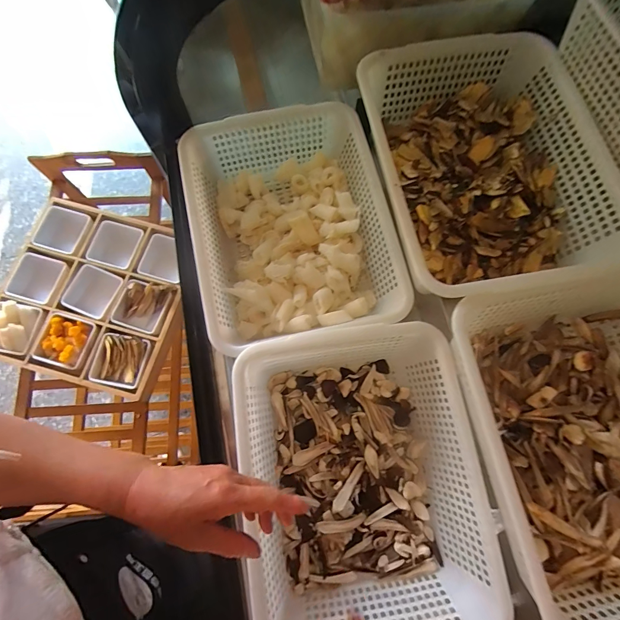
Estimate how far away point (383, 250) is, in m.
0.509
